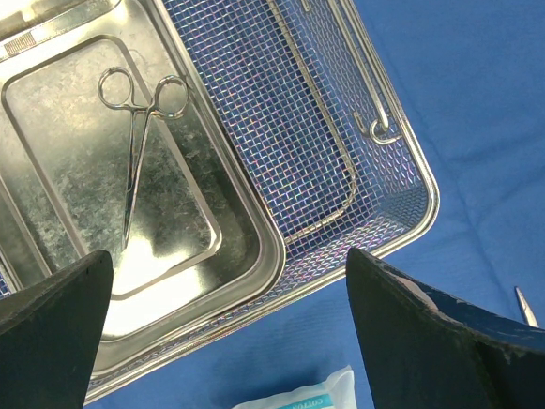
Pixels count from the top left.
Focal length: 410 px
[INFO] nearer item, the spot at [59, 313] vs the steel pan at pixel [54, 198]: The spot at [59, 313]
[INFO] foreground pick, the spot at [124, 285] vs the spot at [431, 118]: The spot at [124, 285]
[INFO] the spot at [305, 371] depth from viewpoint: 30.2 cm
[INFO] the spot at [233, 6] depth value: 29.5 cm
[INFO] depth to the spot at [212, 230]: 28.8 cm
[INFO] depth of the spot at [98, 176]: 27.3 cm
